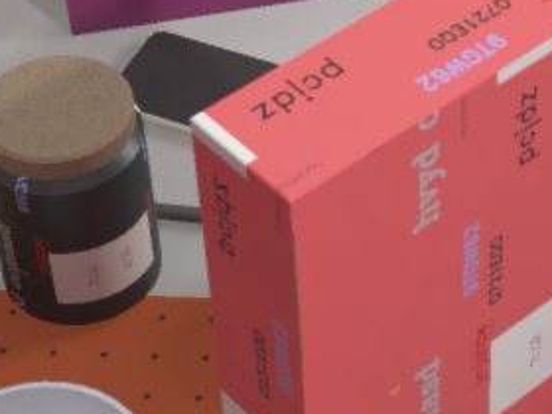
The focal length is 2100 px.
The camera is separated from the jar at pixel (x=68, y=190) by 1000 mm.
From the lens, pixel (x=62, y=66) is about 1033 mm away.
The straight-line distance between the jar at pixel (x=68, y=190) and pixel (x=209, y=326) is 117 mm.
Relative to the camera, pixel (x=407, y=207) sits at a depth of 761 mm.
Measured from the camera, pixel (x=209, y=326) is 1070 mm away.
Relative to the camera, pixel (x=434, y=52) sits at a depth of 759 mm.
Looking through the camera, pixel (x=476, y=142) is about 768 mm away.
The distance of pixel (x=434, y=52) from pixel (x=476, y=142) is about 37 mm.
